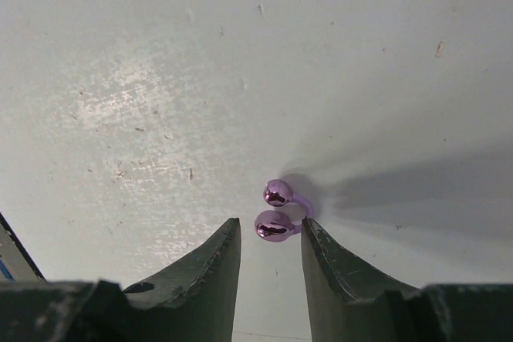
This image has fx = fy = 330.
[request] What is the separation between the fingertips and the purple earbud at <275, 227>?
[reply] It's 0.7 cm.
